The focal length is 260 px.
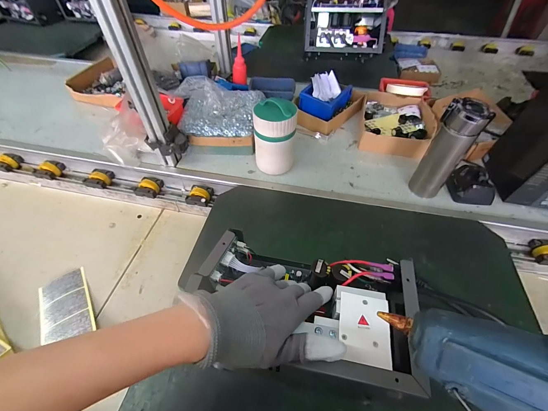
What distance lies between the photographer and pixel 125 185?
705mm

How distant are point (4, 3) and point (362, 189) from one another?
2.14 m

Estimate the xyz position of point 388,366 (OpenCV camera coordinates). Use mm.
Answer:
(110, 154, 249)

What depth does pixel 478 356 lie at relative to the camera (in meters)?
0.14

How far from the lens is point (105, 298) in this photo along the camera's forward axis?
527 mm

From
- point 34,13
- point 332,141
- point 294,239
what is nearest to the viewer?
point 294,239

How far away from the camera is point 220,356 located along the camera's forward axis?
0.20 metres

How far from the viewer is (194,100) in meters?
0.72

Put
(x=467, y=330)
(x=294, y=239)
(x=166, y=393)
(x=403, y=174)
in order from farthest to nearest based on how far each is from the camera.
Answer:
(x=403, y=174), (x=294, y=239), (x=166, y=393), (x=467, y=330)

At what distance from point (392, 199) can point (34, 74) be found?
5.033 feet

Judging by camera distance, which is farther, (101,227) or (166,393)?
(101,227)

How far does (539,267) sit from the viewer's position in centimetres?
54.4

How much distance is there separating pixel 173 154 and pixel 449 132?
60.7 centimetres

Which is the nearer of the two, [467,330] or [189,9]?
[467,330]

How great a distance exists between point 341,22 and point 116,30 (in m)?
0.80

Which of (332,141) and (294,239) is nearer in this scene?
(294,239)

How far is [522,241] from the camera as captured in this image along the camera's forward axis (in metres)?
0.56

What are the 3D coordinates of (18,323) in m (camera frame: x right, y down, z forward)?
(-0.528, 0.243, 0.534)

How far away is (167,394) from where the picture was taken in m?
0.36

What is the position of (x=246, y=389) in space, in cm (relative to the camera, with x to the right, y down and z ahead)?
(-3.7, 25.0, 35.2)

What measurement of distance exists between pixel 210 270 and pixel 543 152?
0.65 meters

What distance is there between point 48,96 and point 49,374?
149.2 cm

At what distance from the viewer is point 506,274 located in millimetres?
468
